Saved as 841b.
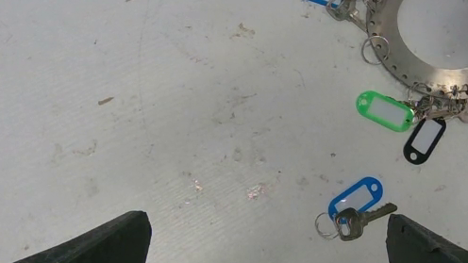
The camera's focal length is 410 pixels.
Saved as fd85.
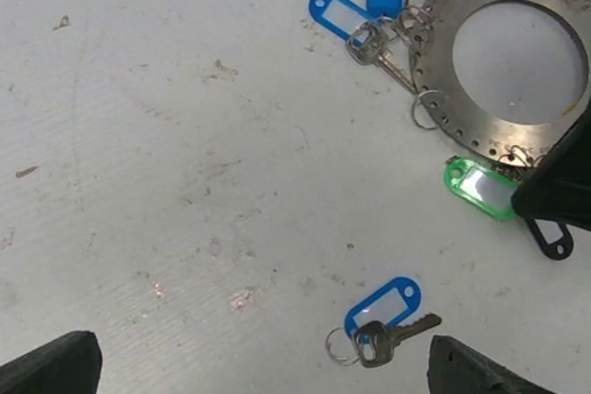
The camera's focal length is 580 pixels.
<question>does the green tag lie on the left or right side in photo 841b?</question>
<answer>right</answer>
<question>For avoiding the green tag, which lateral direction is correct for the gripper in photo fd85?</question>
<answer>left</answer>
